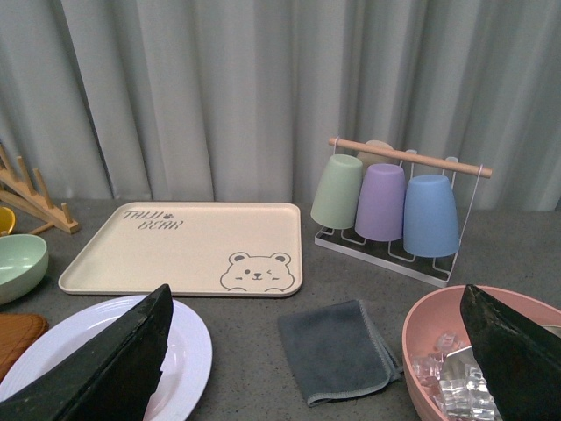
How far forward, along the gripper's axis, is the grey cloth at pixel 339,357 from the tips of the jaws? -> Looks like 20.1 centimetres.
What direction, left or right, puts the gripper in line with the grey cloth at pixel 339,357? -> Should be right.
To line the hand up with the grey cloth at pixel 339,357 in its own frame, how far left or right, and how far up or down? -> Move the gripper 6.2 centimetres to the right and 28.9 centimetres down.
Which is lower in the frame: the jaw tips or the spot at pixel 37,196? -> The jaw tips are lower in the frame.
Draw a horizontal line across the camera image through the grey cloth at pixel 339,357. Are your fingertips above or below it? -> In the camera image, the fingertips are above the grey cloth at pixel 339,357.
